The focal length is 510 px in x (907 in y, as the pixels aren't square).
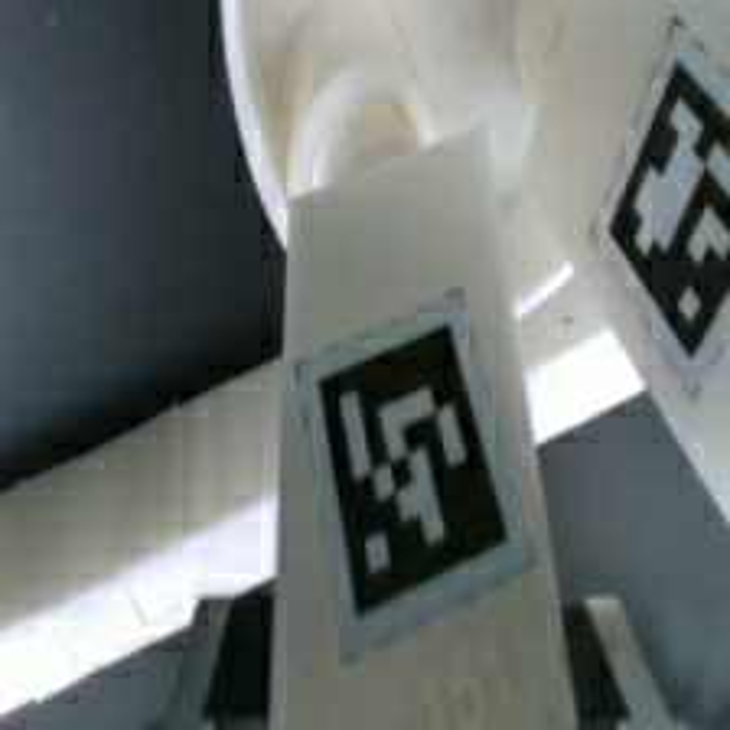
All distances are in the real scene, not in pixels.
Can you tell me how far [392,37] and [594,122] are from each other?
0.04 m

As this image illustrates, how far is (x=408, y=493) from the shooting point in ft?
0.23

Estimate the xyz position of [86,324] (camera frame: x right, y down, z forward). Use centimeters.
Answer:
(-7.8, -0.5, 14.2)

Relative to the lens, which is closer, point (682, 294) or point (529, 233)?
point (682, 294)

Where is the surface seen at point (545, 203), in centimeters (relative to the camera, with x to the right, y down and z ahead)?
(4.0, -2.0, 11.7)

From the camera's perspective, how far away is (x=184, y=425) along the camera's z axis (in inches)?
6.13

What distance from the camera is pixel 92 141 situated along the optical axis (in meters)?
0.12

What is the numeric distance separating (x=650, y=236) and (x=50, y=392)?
15.4cm

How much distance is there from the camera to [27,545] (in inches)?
5.77

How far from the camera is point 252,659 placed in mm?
87

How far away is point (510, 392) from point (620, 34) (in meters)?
0.05

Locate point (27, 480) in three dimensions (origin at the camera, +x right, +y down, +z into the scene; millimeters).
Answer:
(-104, 21, 157)

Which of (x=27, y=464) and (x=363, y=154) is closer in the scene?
(x=363, y=154)

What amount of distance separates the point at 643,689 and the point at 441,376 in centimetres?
4.2

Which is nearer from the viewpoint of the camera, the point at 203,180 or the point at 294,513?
the point at 294,513

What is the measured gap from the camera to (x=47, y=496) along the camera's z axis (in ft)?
0.50

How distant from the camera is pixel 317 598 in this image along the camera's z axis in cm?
6.2

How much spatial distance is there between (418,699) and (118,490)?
0.12 meters

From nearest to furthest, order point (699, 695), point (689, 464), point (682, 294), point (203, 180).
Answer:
1. point (682, 294)
2. point (203, 180)
3. point (689, 464)
4. point (699, 695)

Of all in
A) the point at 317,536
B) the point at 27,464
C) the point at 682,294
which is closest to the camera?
the point at 317,536

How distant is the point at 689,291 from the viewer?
0.300 ft

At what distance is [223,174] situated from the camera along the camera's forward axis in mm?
134

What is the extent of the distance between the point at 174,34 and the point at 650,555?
0.864ft
